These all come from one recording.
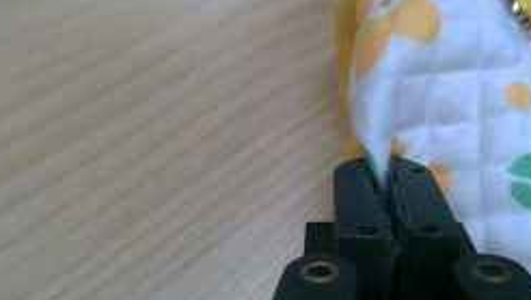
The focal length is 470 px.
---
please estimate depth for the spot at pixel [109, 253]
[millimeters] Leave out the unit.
133

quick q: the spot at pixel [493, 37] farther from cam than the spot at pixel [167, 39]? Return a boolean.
false

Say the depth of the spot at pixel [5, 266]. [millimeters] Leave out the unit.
131

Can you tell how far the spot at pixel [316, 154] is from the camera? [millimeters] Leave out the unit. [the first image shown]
150

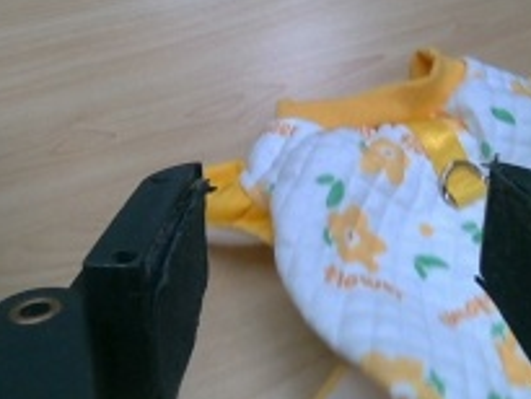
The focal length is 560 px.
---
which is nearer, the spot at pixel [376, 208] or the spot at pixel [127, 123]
spot at pixel [376, 208]

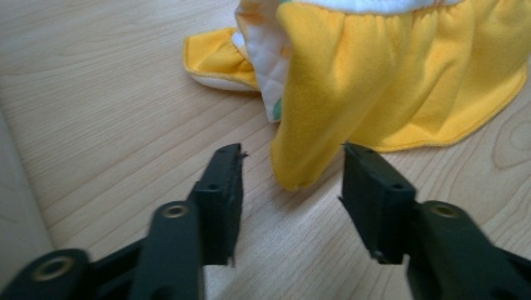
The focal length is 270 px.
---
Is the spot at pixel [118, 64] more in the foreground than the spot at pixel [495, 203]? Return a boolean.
false

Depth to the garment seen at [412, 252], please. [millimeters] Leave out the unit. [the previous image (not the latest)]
226

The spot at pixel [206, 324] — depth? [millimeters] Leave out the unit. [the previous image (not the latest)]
223

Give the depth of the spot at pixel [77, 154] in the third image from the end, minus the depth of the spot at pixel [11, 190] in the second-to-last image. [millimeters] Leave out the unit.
-113

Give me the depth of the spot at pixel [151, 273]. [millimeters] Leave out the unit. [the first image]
130

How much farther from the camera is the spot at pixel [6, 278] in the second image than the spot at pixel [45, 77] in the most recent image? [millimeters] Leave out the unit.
64

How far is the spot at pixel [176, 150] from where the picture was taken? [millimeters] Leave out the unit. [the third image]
143

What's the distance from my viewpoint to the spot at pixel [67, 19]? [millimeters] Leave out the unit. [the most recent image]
198

